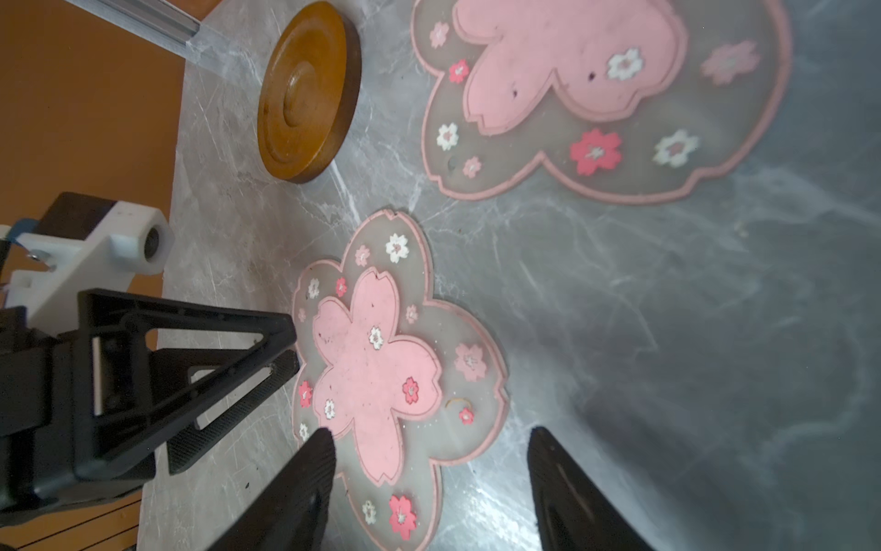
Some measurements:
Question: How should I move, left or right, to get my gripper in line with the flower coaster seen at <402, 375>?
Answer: left

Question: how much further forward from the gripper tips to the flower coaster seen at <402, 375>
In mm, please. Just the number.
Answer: 51

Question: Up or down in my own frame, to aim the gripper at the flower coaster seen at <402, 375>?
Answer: down

